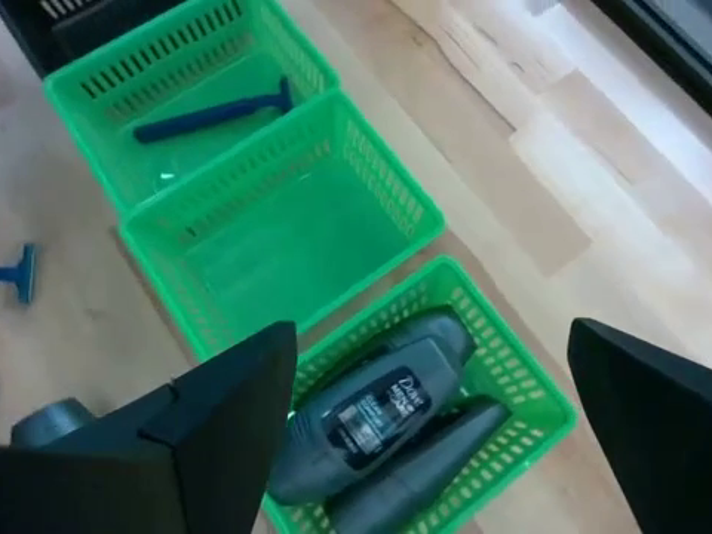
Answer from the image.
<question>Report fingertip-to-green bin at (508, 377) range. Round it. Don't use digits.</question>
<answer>Eighteen centimetres</answer>
